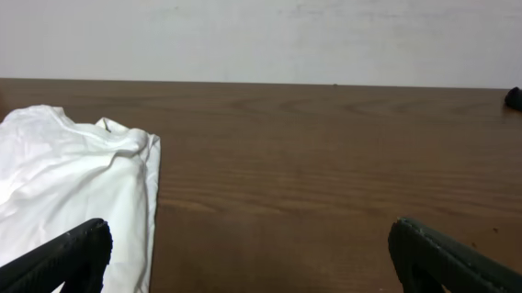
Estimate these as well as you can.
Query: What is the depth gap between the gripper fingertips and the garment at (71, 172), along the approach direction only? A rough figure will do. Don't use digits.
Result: Eighteen centimetres.
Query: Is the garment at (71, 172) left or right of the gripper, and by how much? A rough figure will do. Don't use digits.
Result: Left by eighteen centimetres.
